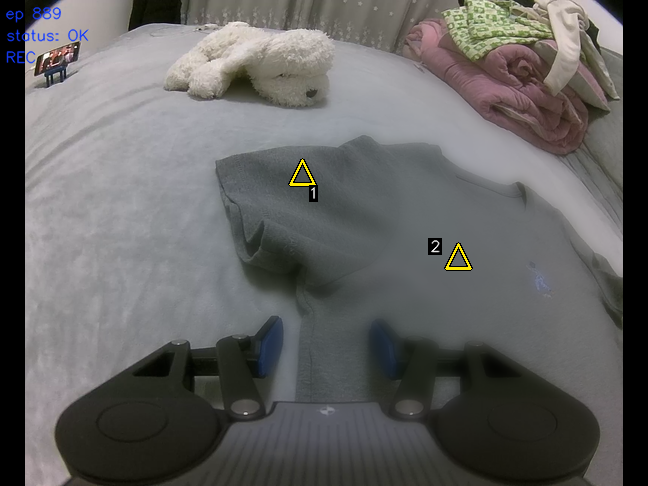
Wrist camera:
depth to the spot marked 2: 0.229 m
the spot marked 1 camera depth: 0.221 m
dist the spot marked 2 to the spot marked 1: 0.153 m
